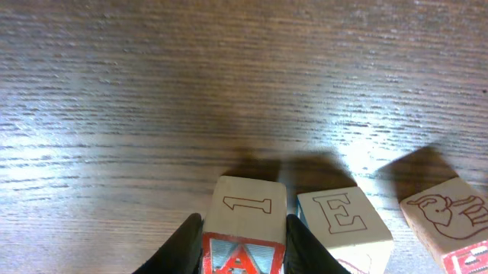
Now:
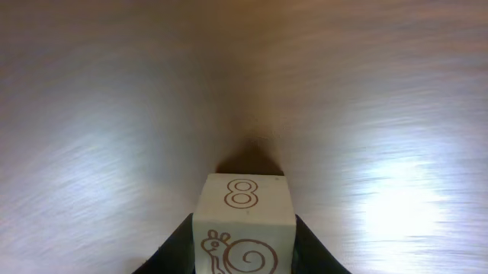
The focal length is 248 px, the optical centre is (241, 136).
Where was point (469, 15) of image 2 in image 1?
out of view
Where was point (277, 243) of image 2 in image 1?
moved
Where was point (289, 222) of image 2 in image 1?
moved
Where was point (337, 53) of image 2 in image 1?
out of view
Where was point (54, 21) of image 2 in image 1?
out of view
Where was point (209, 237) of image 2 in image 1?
moved
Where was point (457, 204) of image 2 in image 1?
out of view
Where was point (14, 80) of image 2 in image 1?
out of view
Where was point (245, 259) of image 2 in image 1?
out of view
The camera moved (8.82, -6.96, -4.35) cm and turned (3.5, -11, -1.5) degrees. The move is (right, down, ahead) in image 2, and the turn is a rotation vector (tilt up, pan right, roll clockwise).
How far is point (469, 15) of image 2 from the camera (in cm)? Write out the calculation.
Match in image 1: out of view, so can't triangulate
Estimated depth ≈ 6.6 cm
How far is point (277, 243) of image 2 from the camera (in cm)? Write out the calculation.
Match in image 1: it moved, so can't triangulate
Estimated depth ≈ 7.2 cm
